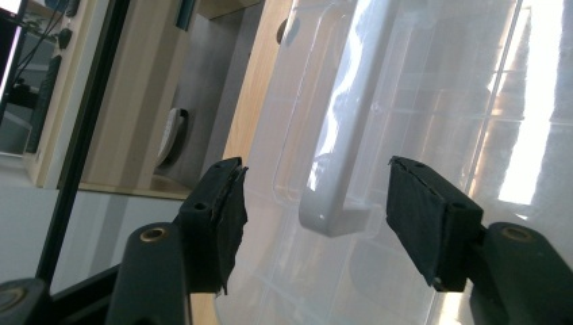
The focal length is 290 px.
The surface at <422, 262> lies at a distance from the surface at <29, 215> of about 141 cm.
The surface at <83, 73> is at a depth of 112 cm.
Of the pair the surface at <152, 240> and the surface at <147, 167>, the one farther out is the surface at <147, 167>.
From where the picture was taken, the surface at <218, 121> is about 168 cm away.
